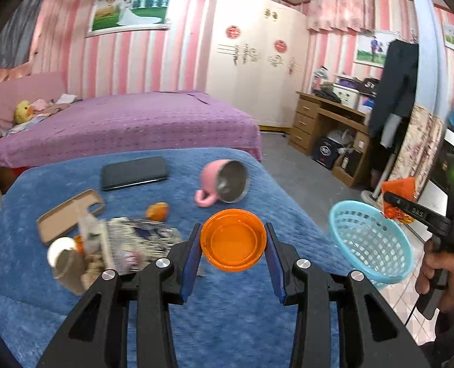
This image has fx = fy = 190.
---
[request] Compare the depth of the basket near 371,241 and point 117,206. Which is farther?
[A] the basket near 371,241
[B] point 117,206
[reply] [A]
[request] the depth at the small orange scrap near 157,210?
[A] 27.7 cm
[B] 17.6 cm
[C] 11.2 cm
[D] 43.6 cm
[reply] [A]
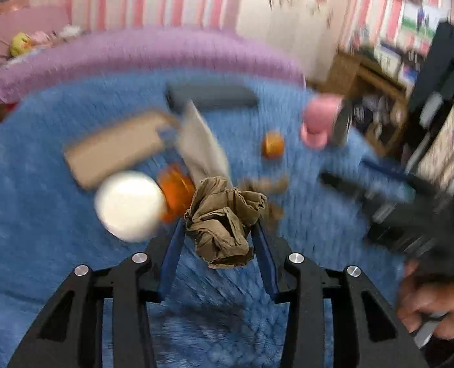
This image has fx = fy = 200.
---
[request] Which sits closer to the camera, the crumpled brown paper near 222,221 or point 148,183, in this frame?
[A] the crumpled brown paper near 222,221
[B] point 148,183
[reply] [A]
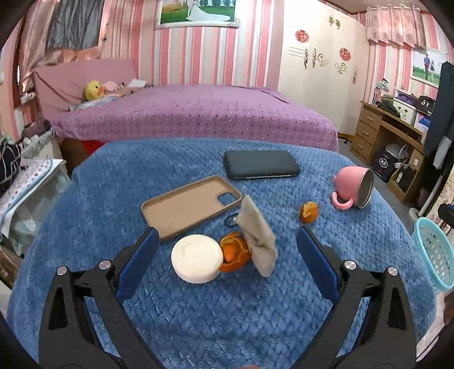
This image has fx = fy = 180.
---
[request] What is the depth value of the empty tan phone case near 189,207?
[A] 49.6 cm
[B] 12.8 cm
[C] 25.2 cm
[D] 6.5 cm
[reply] [C]
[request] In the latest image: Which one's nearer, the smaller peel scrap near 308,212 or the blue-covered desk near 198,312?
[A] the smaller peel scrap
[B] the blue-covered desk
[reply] [B]
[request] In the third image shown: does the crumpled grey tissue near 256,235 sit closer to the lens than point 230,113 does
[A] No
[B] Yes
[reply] [B]
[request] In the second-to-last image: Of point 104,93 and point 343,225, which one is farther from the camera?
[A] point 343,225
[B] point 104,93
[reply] [B]
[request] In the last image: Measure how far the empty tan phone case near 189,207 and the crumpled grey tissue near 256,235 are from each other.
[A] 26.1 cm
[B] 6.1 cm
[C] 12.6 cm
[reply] [C]
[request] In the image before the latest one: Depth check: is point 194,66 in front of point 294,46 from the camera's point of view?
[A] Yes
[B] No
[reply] [A]
